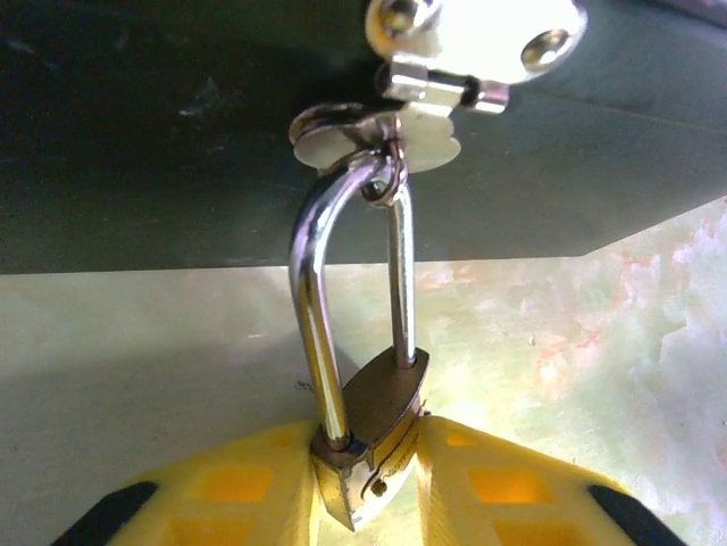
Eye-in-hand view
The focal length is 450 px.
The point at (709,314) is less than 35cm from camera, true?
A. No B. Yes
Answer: B. Yes
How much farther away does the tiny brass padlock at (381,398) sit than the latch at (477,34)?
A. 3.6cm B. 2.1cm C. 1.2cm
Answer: A. 3.6cm
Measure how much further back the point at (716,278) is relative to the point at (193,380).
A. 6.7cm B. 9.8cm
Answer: B. 9.8cm
